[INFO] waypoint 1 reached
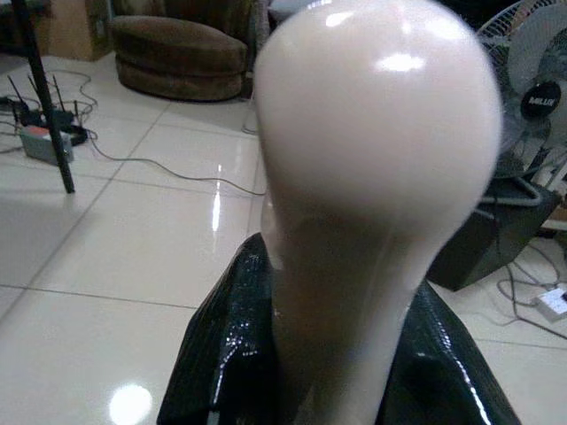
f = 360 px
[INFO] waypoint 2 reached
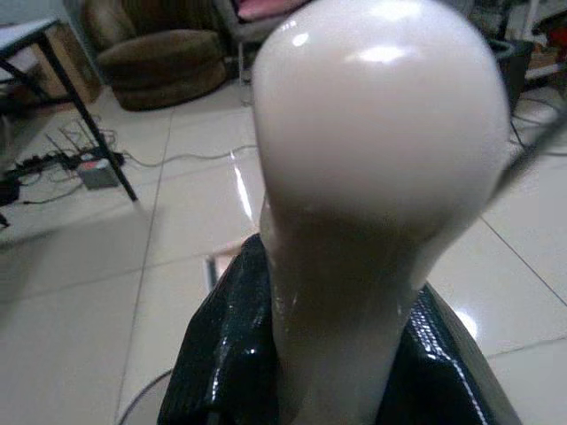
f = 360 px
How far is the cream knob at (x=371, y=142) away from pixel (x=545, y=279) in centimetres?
106.4
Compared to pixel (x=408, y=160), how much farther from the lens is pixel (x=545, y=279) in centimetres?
83.7
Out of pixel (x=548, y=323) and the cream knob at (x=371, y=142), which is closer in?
cream knob at (x=371, y=142)
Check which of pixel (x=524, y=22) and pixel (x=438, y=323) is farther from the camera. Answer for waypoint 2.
pixel (x=524, y=22)
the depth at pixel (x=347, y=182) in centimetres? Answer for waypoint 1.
5.7
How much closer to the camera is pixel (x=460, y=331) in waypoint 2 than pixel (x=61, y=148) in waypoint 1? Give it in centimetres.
99.8
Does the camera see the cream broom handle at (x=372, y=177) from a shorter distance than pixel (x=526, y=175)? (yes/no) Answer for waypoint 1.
yes
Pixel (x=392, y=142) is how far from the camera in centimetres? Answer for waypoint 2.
5.4
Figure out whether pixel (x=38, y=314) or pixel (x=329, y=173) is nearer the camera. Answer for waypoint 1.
pixel (x=329, y=173)
